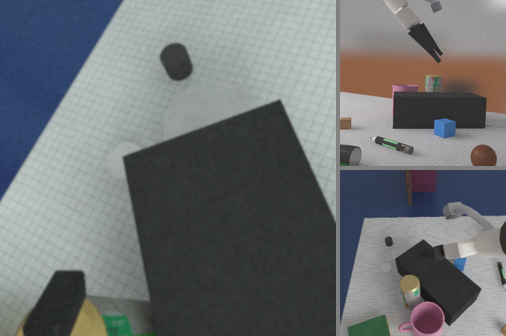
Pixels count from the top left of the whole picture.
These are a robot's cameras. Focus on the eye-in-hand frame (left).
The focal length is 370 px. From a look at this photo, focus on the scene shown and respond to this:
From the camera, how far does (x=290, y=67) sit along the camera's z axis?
1.139 feet

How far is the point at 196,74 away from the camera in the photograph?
0.377 meters

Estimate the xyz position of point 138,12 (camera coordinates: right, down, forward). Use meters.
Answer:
(-0.035, -0.184, 0.434)

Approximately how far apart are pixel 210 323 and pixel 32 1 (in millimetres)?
2011

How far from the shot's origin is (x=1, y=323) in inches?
13.51

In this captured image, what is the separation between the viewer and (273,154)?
235 millimetres

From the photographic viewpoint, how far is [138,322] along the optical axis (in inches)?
8.70

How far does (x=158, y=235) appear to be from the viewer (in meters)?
0.239

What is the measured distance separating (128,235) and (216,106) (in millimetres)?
146

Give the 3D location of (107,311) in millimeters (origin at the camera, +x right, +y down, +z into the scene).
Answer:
(-31, 74, 194)

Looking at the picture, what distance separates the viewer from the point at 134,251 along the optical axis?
1.079 feet

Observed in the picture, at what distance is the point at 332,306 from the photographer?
19.5cm
